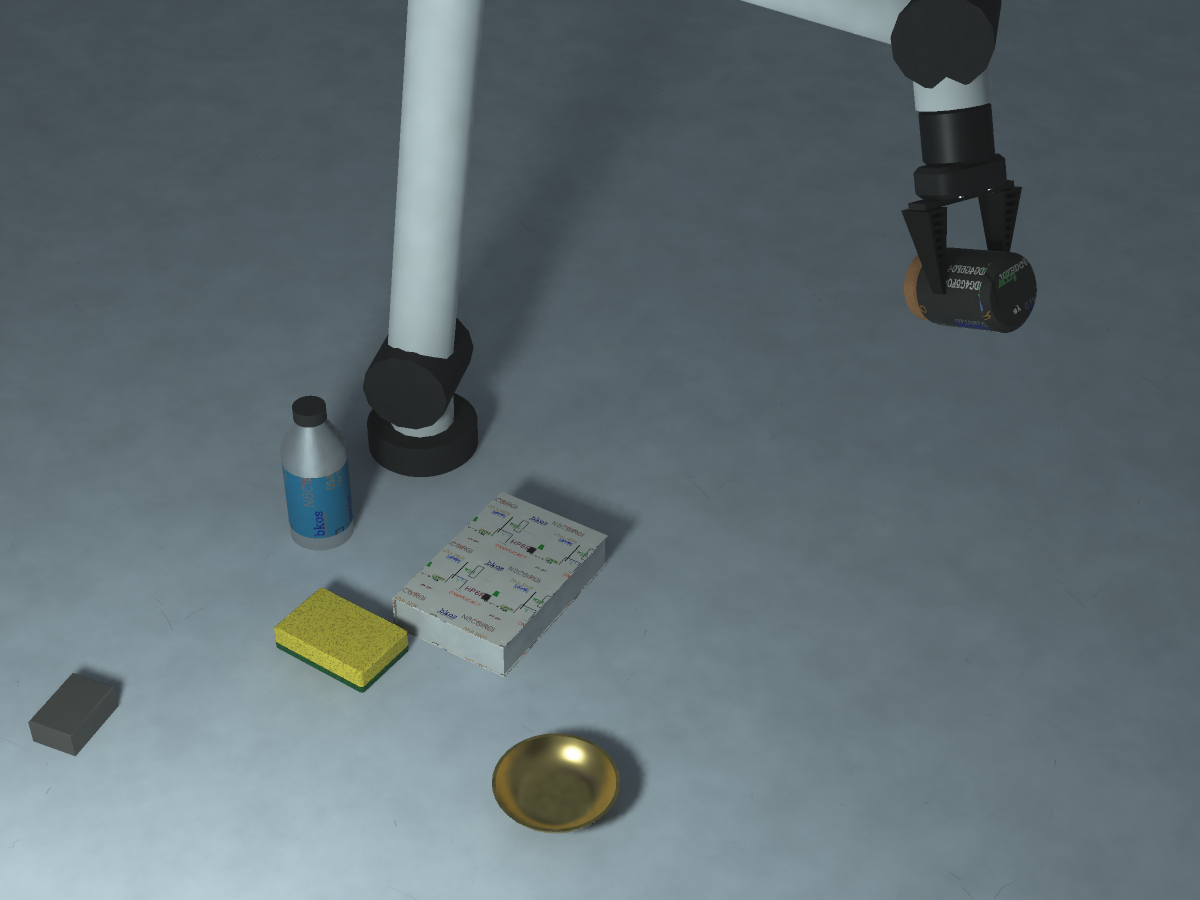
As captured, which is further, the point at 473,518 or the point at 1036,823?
the point at 473,518

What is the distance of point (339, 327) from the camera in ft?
6.38

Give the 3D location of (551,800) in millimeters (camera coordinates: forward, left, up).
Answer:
(1429, 39, -280)

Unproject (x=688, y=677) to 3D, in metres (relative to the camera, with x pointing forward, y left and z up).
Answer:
(1.542, -0.076, -0.196)

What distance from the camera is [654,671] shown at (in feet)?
5.08

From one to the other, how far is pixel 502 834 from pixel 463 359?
50.8cm

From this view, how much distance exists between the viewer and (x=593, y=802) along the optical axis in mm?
1426

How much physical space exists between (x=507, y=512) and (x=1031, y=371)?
61.3cm

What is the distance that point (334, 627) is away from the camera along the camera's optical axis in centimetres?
154.8

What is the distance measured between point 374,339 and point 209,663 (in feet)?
1.63

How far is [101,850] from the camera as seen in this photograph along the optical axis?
138.8cm

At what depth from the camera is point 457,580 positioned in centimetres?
158.1

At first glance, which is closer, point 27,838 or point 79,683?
point 27,838

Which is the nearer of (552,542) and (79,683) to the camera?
(79,683)

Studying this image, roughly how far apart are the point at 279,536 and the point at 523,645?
278mm

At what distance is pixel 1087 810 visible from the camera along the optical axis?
1434mm

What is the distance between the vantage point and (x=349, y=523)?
5.468 feet
